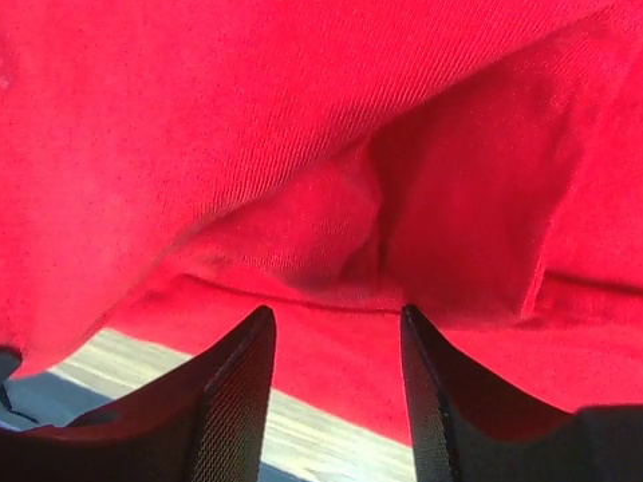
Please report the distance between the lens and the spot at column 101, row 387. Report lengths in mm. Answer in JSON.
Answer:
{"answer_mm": 307}
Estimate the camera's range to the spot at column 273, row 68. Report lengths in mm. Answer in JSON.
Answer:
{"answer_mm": 84}
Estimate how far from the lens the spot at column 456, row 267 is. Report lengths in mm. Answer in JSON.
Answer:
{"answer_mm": 128}
